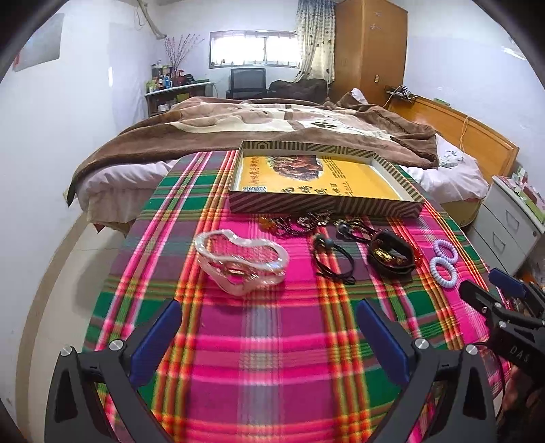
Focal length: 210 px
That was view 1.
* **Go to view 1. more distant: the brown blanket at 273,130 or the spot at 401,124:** The spot at 401,124
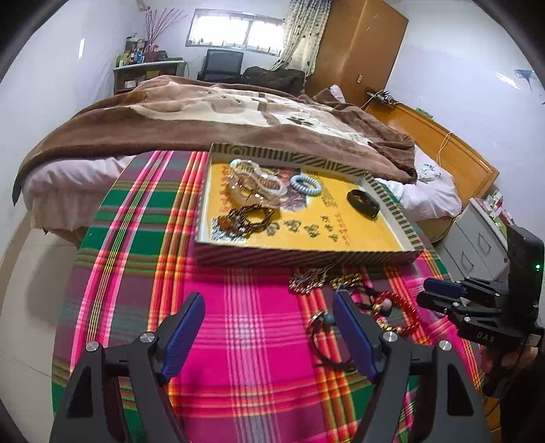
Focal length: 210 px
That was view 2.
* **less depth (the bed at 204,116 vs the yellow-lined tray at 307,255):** The yellow-lined tray
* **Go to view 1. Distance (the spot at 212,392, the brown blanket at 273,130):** 85.8 cm
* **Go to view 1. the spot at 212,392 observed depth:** 12.6 cm
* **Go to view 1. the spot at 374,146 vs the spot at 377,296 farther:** The spot at 374,146
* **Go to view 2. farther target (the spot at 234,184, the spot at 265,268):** The spot at 234,184
